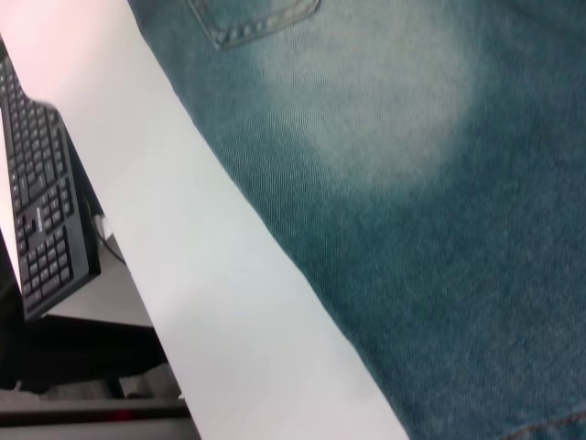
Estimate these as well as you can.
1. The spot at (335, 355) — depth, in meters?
0.245 meters.
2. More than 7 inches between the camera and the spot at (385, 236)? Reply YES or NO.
YES.
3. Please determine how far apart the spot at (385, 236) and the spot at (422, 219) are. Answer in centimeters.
1.7 centimeters.
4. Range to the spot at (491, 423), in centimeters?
20.0 centimeters.
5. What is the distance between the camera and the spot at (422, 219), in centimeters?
23.3 centimeters.
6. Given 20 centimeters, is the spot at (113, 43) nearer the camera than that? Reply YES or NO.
NO.
